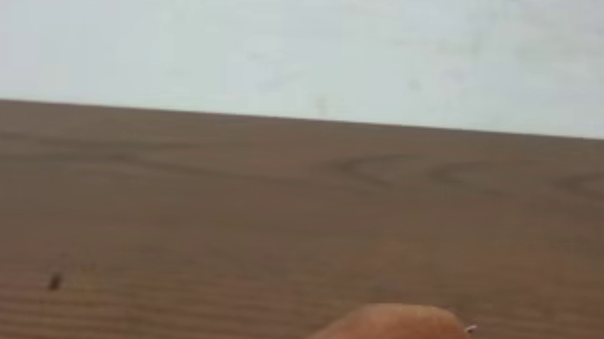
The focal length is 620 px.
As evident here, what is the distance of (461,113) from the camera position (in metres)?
0.58

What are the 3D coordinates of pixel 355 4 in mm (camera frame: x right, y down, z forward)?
(49, -145, 554)

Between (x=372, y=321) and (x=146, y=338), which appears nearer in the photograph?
(x=372, y=321)

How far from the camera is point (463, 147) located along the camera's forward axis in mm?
560

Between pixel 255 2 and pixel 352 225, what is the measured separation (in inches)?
9.35

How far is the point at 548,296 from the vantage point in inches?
14.53

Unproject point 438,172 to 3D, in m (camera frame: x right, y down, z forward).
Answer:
(0.118, 0.002, 0.519)

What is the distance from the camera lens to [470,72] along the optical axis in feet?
1.84

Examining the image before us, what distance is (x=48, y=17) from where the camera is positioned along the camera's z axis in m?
0.62

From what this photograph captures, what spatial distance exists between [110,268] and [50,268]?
1.45 inches

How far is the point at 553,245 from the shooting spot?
0.42 meters

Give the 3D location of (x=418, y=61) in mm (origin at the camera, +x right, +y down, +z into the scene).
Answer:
(108, -100, 566)

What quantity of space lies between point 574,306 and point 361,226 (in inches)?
6.30

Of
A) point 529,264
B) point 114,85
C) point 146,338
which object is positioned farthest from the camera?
point 114,85

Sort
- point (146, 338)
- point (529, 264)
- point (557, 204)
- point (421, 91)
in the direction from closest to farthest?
point (146, 338)
point (529, 264)
point (557, 204)
point (421, 91)

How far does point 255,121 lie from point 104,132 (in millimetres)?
135

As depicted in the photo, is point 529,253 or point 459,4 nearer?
point 529,253

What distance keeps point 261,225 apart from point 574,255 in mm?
226

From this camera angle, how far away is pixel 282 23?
577 millimetres

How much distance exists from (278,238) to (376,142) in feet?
0.58

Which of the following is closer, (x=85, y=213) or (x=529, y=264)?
(x=529, y=264)

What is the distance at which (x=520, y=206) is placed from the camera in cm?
46.6

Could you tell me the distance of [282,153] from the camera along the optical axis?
21.85 inches
